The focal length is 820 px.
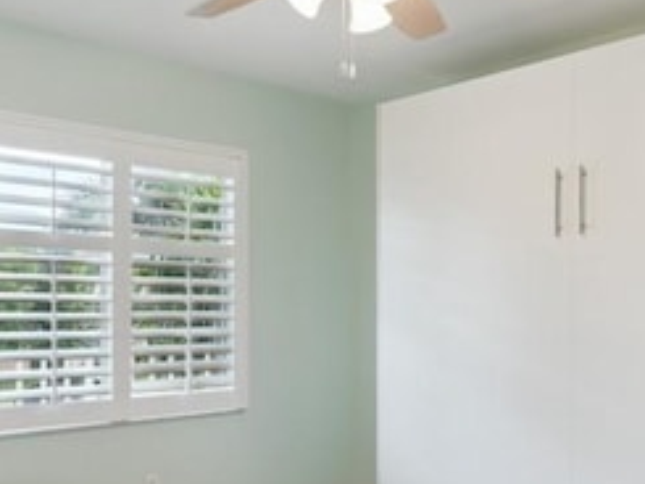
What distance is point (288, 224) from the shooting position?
4.47 meters

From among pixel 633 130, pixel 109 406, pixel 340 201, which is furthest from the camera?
pixel 340 201

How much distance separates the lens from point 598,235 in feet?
10.2

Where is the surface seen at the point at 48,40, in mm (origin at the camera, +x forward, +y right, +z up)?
(3656, -1179, 854)

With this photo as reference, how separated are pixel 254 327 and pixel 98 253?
37.4 inches

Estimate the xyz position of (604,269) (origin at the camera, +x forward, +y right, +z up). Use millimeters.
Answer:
(3089, 1061, -111)

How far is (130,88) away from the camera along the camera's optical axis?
153 inches

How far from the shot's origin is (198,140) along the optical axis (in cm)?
412

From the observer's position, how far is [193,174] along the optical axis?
4073 millimetres

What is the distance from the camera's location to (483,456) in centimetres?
345

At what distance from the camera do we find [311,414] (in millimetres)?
4555

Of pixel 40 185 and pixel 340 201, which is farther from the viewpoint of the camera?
pixel 340 201

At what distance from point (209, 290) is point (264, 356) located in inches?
19.7

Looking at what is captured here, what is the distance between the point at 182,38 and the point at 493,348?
74.8 inches

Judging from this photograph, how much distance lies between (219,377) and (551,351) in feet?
5.59

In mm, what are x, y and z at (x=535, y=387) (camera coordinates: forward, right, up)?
(3281, 864, -598)

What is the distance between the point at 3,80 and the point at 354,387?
250 centimetres

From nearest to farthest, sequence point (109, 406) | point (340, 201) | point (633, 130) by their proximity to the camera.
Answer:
point (633, 130)
point (109, 406)
point (340, 201)

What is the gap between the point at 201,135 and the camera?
4.14 metres

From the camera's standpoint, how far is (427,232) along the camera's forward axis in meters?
3.75

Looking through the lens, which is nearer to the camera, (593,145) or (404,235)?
(593,145)

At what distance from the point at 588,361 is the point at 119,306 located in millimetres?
2038
